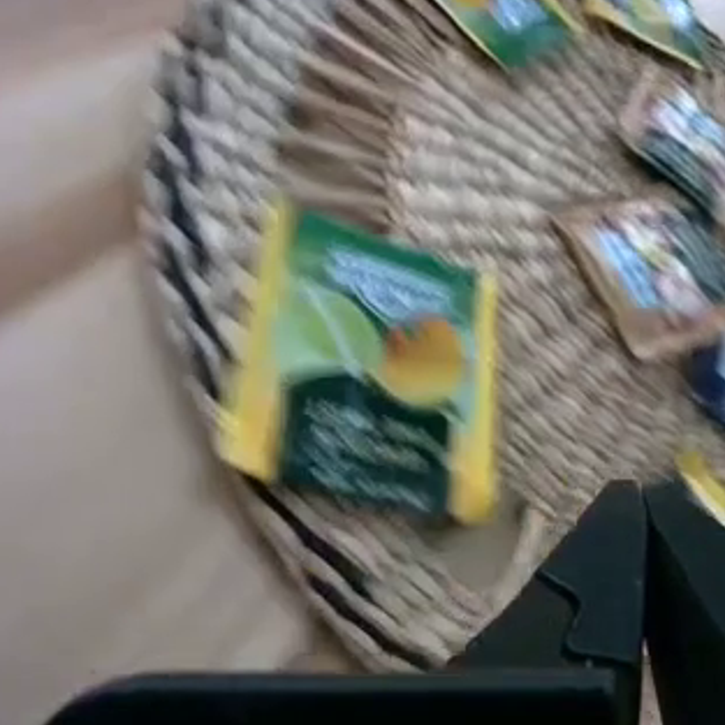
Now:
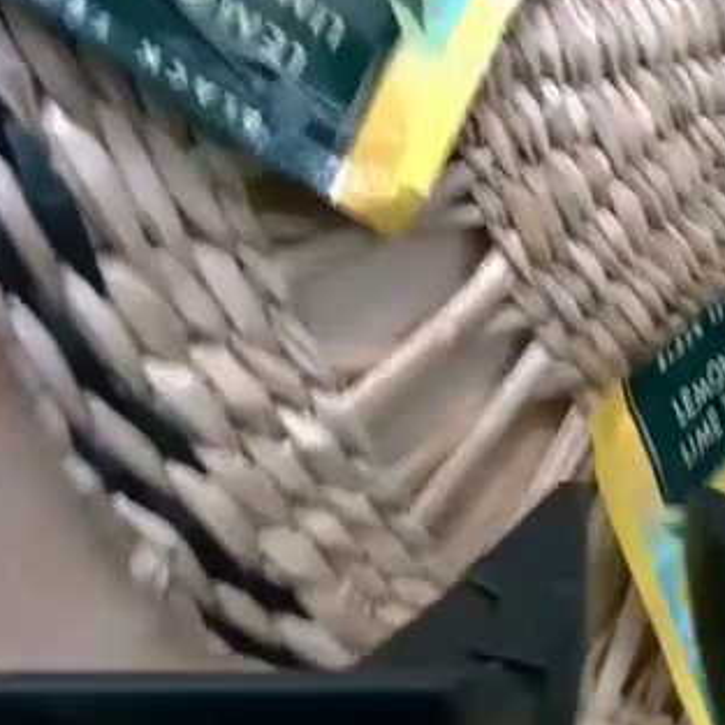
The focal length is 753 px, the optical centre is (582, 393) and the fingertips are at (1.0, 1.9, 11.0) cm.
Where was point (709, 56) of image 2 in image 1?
[593, 356]
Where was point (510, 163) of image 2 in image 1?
[522, 462]
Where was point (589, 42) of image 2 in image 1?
[532, 383]
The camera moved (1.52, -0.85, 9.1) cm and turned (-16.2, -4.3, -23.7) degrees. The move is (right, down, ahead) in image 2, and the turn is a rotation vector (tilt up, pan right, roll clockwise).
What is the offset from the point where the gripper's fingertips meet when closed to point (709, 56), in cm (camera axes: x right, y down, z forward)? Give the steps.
In image 1: (593, 356)
Lens distortion: small
Without the rotation = (593, 356) rotated by (16.2, 4.3, 23.7) degrees = (711, 159)
Shift in y = 159 - 56 = 103 px
Pixels from centre = 159 - 393 = -234 px
Depth = (focal length × move down - pixels from centre × move ahead) / shift = (753 × (-0.85) - (-234) × 9.1) / 103 = (-640.05 - (-2129.4)) / 103 = 1489.35 / 103 = 14.5 cm
Right of the camera = (x - centre x) × depth / focal length = (709 - 582) × 14.5 / 753 = 2.4 cm
Down from the camera = (y - centre y) × depth / focal length = (56 - 393) × 14.5 / 753 = -6.5 cm
Offset = (right, down, depth) - fingertips = (2.4, -6.5, 14.5) - (1.0, 1.9, 11.0) = (1.4, -8.4, 3.5) cm
Between the fingers? no
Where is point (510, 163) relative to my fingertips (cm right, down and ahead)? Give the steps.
In image 1: (522, 462)
Lens distortion: small
Without the rotation = (522, 462) rotated by (16.2, 4.3, 23.7) degrees = (598, 234)
Shift in x = 598 - 510 = 88 px
Pixels from centre = 598 - 582 = 16 px
Depth = (focal length × move right - pixels from centre × move ahead) / shift = (753 × 1.52 - 16 × 9.1) / 88 = (1144.56 - 145.6) / 88 = 998.96 / 88 = 11.4 cm
Right of the camera = (x - centre x) × depth / focal length = (510 - 582) × 11.4 / 753 = -1.1 cm
Down from the camera = (y - centre y) × depth / focal length = (163 - 393) × 11.4 / 753 = -3.5 cm
Offset = (right, down, depth) - fingertips = (-1.1, -3.5, 11.4) - (1.0, 1.9, 11.0) = (-2.1, -5.4, 0.4) cm
Between the fingers? no
